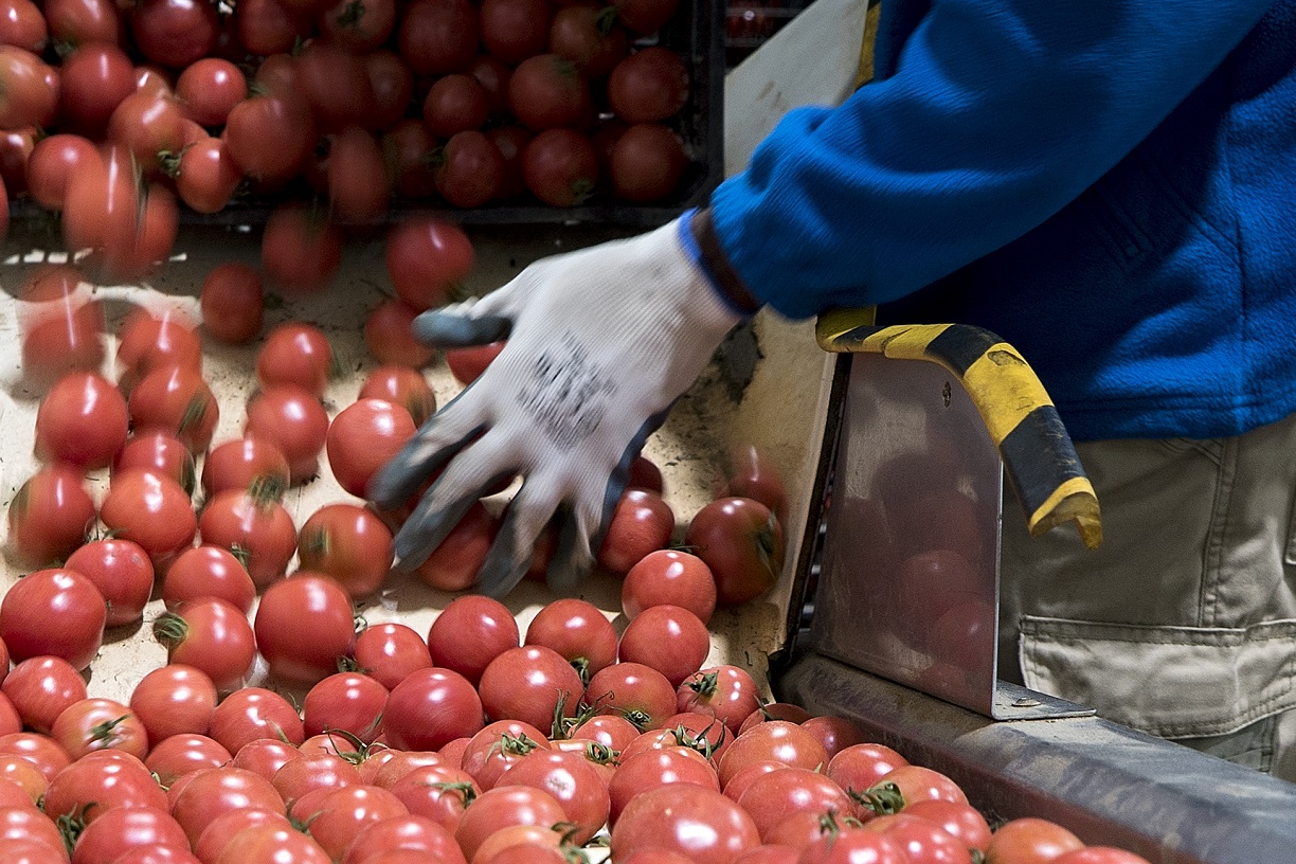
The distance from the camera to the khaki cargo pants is 117 cm.
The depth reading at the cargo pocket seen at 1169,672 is 118 cm.
